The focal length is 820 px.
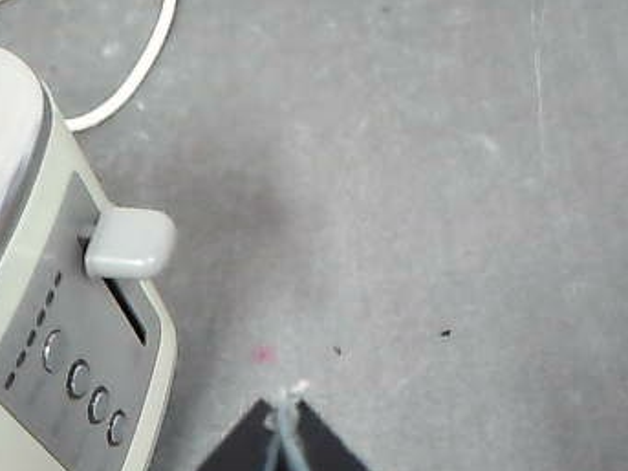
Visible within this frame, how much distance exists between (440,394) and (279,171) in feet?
0.536

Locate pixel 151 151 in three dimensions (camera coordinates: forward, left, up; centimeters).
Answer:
(49.4, 9.8, 5.1)

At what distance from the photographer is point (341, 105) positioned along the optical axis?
0.494m

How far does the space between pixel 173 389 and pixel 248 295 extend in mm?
61

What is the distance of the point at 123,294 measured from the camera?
31.8cm

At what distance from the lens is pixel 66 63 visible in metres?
0.553

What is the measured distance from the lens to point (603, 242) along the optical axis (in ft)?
1.352

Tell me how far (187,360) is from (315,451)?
306 millimetres

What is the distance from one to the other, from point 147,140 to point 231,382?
17.7cm

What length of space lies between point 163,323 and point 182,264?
76mm

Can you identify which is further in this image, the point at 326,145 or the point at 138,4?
the point at 138,4

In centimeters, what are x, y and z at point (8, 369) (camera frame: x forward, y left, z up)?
(24.8, 9.3, -4.1)

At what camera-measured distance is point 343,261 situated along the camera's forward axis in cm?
42.8

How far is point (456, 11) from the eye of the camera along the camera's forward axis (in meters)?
0.527

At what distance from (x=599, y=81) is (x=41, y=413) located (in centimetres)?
35.6

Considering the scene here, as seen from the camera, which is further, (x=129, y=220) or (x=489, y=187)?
(x=489, y=187)

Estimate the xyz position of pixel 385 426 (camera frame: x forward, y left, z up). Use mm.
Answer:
(372, -32, -86)

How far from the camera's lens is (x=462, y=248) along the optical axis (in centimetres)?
42.2

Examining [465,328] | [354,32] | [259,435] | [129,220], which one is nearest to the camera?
[259,435]

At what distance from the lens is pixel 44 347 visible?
265 mm

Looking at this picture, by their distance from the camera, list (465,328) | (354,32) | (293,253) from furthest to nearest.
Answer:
(354,32) → (293,253) → (465,328)

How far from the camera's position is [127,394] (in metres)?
0.326

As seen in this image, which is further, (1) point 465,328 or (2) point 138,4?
(2) point 138,4
